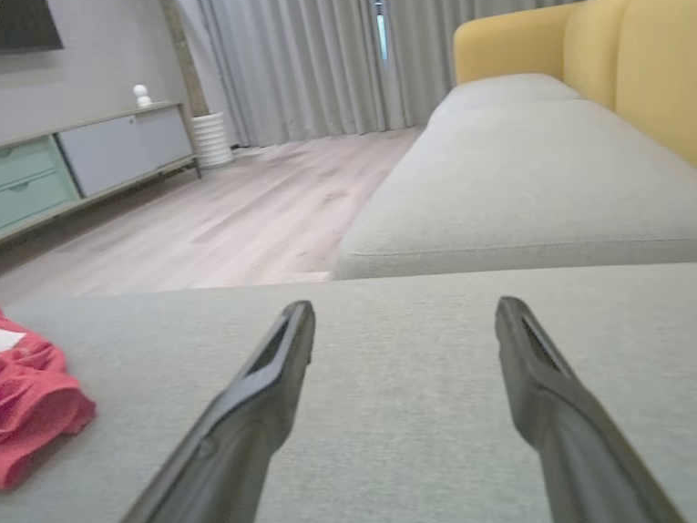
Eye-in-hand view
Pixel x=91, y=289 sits 1.64 m from the camera.
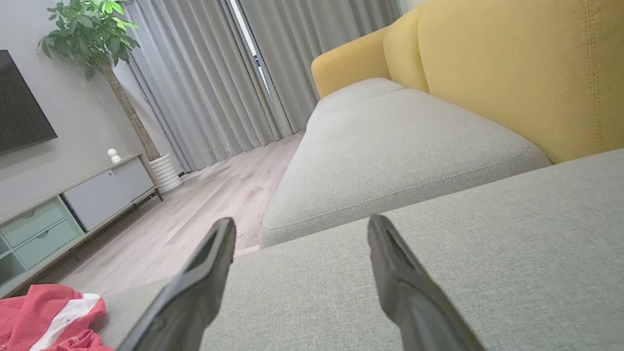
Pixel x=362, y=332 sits 0.25 m from the camera.
